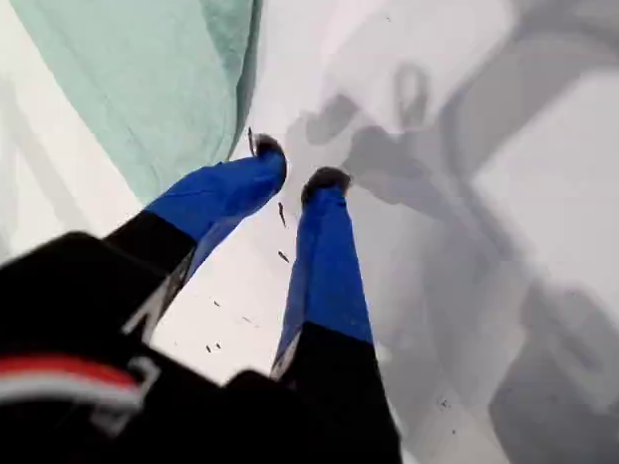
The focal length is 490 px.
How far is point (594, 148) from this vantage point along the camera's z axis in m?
0.120

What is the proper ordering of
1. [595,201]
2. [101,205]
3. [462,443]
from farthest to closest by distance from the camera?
[101,205] → [462,443] → [595,201]

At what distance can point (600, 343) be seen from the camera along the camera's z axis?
133mm

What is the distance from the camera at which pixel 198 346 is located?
0.269 m

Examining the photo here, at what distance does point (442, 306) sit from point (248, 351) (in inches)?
4.44

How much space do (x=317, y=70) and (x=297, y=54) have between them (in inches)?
0.39

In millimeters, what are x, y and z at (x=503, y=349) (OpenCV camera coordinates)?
(59, 36, 151)

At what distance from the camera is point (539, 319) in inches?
5.56

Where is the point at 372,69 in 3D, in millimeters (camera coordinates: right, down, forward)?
(19, -50, 151)

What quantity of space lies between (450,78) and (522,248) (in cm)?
5.2

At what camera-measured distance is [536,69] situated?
0.122 meters

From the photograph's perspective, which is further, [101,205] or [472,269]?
[101,205]

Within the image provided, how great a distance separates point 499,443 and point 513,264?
6.4 centimetres

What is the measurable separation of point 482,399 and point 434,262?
0.048m

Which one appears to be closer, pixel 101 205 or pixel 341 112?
pixel 341 112

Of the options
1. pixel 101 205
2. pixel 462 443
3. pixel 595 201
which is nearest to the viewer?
pixel 595 201

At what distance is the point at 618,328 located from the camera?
0.423ft

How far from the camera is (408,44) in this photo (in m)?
0.141

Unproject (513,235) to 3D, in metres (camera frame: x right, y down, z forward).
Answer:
(0.057, 0.001, 0.139)

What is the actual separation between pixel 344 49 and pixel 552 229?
0.082 meters

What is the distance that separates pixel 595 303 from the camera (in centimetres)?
13.1

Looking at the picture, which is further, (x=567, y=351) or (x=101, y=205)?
(x=101, y=205)

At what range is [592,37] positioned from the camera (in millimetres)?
113
